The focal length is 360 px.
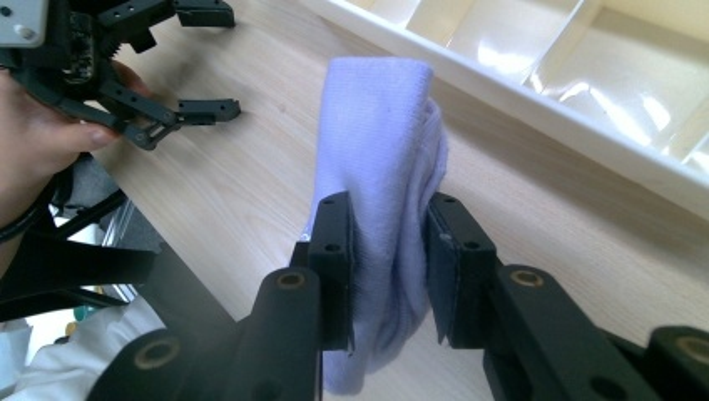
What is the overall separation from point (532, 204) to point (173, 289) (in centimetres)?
37.8

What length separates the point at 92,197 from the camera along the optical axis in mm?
1453

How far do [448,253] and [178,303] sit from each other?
39.5cm

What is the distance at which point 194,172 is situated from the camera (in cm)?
29.2

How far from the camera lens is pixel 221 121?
263 millimetres

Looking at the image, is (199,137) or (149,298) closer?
(199,137)

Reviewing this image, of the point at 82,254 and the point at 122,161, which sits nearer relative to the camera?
the point at 122,161

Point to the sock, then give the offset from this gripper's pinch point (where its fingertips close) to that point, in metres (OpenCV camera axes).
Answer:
(380,182), offset (-0.002, -0.013, -0.023)

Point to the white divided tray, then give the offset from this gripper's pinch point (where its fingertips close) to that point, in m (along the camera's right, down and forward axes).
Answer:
[577,76], offset (0.097, -0.068, 0.058)

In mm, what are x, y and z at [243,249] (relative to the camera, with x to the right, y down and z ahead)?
(-81, 36, 266)

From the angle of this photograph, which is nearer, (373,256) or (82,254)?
(373,256)

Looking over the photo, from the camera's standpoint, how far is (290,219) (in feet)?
0.813

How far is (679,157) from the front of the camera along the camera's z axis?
0.497ft

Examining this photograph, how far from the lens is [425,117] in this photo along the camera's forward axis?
90 millimetres

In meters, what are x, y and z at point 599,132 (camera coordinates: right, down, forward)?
(0.071, -0.020, 0.103)

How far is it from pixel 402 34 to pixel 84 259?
1.642ft

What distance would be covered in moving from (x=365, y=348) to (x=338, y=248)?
0.035 meters

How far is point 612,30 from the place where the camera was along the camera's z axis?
16.4 cm

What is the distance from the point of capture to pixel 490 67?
0.188m
